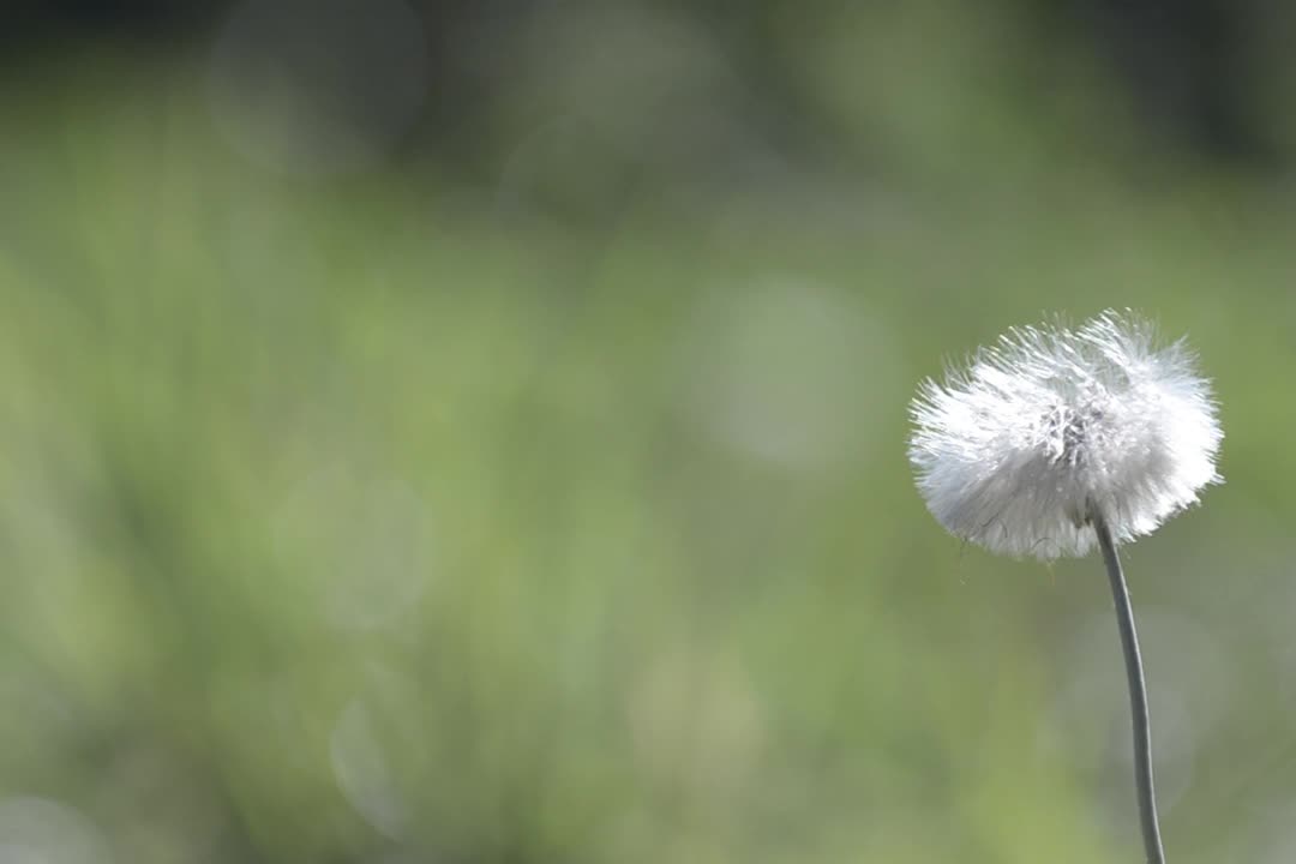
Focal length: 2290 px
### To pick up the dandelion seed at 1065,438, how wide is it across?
37mm, roughly.

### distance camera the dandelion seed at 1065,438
Close to 284mm.

